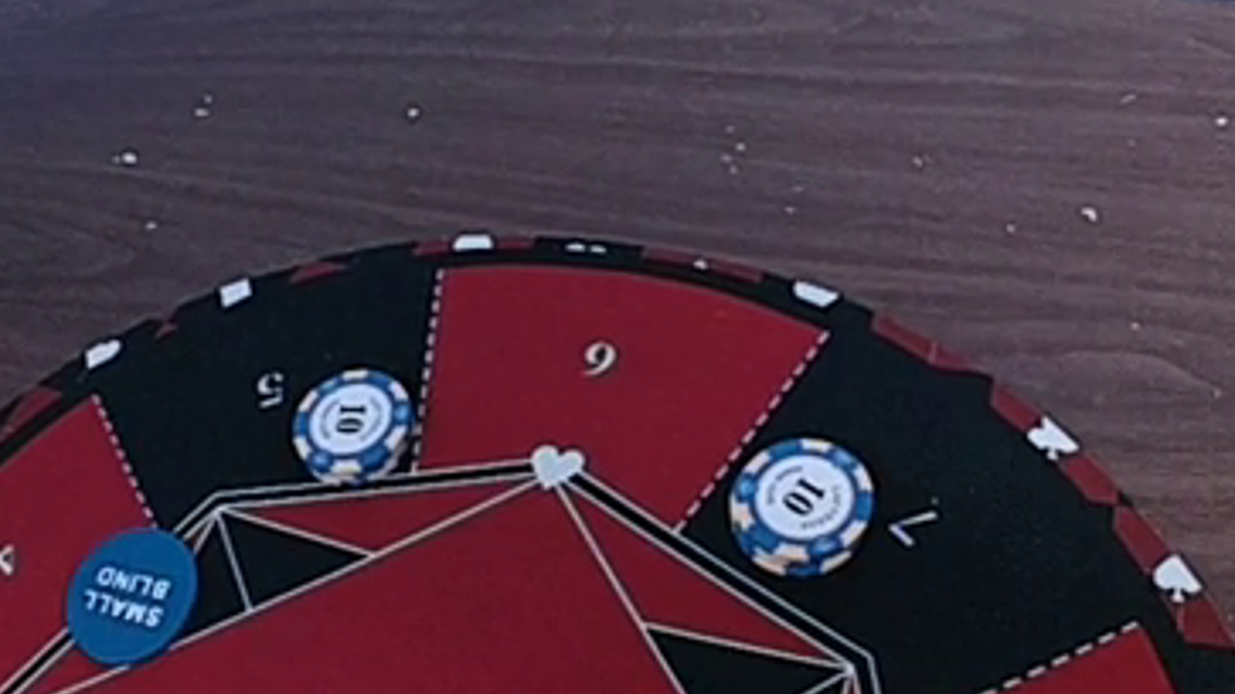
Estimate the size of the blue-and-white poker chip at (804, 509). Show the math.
True span ~ 3.9 cm
Edge pixels: (740, 477), (859, 536)
Span in the image = sqrt((859 - 740)**2 + (536 - 477)**2) = 133 px
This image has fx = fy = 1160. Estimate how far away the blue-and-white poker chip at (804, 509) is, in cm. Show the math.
Distance from the camera = focal length * true span / span in the image = 1160 * 3.9 / 133 = 34.0 cm
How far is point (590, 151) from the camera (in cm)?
45.9
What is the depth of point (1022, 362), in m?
0.36
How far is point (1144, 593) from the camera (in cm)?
29.9
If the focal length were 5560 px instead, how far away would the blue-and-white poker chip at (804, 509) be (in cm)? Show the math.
Distance from the camera = focal length * true span / span in the image = 5560 * 3.9 / 133 = 163.0 cm
